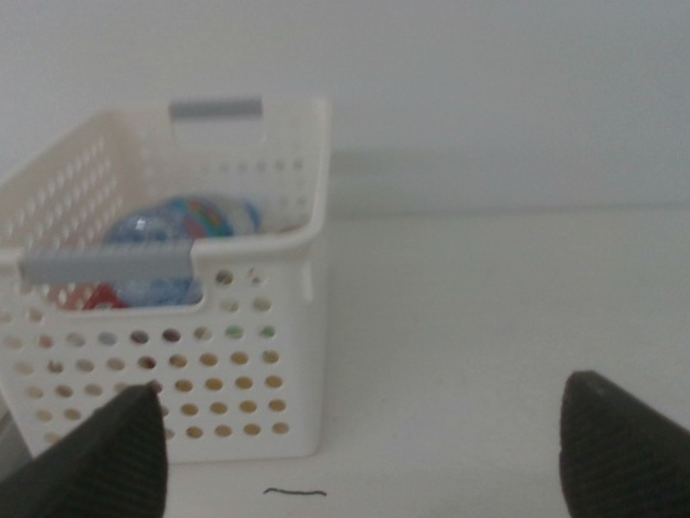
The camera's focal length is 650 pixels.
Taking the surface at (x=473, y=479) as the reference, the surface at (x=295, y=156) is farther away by 16.6cm.
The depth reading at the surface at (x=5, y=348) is 29.2cm.
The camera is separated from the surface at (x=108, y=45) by 56.1cm.
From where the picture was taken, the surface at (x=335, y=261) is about 58.1cm away.
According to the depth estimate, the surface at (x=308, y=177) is 52.5cm from the camera.
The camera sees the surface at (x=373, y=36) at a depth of 55.5cm.
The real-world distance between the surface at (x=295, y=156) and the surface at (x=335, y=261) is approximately 11.1cm.
